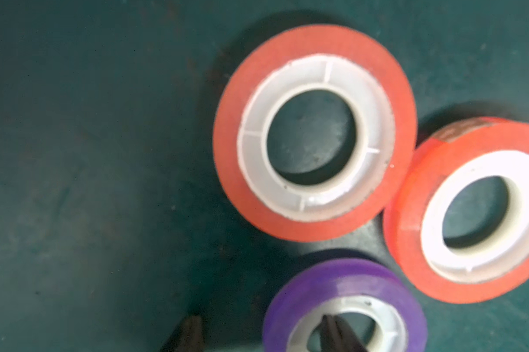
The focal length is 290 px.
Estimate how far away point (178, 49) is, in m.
0.068
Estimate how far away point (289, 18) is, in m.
0.068
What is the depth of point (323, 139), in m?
0.076
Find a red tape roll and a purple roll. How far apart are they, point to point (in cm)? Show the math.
Red tape roll: at (477, 149), depth ≈ 7.4 cm
Purple roll: at (344, 286), depth ≈ 8.3 cm
Offset across the image ≈ 4.8 cm
Depth offset = 8.3 - 7.4 = 0.9 cm
Total distance = √(offset across the image² + depth offset²) = √(4.8² + 0.9²) = 4.9 cm
